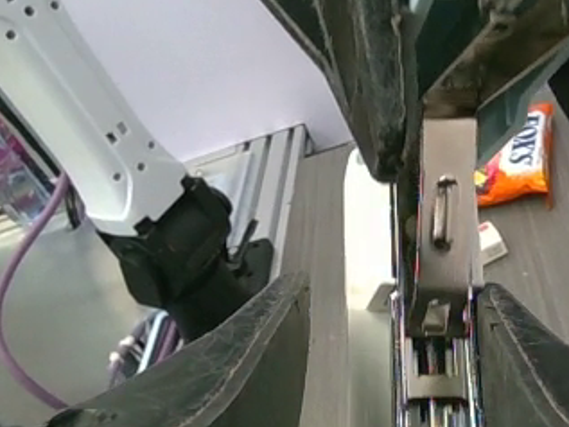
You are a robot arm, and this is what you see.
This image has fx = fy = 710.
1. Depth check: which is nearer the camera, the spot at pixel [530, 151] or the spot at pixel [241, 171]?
the spot at pixel [530, 151]
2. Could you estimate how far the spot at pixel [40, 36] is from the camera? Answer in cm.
45.0 cm
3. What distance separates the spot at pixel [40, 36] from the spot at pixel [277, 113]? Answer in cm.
43.1 cm
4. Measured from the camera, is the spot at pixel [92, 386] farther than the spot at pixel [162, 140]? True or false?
false
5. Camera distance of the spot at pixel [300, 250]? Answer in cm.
67.0 cm
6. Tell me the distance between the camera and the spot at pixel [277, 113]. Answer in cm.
85.8 cm
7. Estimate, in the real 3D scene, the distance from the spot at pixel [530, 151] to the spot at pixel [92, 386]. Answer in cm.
43.3 cm
